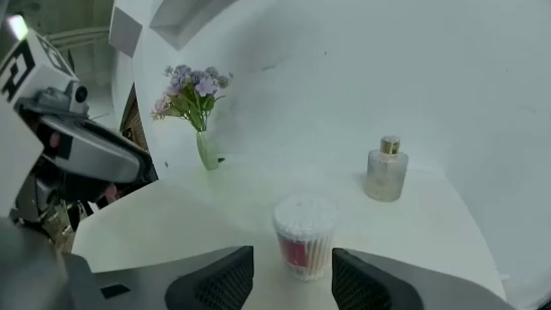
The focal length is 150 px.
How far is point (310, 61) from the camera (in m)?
0.329
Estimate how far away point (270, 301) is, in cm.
12.1
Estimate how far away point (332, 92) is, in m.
0.336
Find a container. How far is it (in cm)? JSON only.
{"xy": [306, 237], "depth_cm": 10.7}
